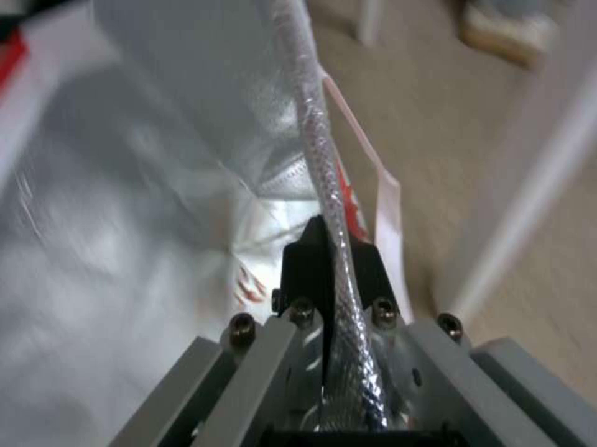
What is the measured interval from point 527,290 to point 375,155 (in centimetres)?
27.6

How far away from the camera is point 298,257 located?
0.373ft

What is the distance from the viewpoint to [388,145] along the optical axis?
56.2 cm

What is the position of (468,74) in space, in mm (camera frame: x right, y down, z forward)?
(376, -248, 662)

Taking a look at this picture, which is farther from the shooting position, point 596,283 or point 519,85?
point 519,85

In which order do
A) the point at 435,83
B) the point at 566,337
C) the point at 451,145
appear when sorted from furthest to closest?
the point at 435,83 → the point at 451,145 → the point at 566,337

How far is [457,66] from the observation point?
679 mm

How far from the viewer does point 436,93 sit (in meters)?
0.64

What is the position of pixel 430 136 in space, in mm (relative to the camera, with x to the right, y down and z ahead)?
(249, -124, 569)

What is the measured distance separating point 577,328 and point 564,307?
0.02 metres

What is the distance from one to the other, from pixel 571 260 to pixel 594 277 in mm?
29

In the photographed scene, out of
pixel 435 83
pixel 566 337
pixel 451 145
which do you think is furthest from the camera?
pixel 435 83

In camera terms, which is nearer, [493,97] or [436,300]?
[436,300]

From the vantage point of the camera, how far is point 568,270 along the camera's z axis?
418mm

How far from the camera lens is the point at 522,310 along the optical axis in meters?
0.40

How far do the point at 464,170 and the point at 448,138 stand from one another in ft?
0.22

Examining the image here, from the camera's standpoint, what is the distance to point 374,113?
60.9cm

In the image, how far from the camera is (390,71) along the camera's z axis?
0.68m

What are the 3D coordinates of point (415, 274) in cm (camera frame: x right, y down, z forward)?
(16.6, 5.5, 42.9)

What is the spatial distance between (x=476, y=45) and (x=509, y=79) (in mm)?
110

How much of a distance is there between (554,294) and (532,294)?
0.03 m

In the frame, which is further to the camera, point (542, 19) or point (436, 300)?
point (542, 19)

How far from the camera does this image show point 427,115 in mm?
600
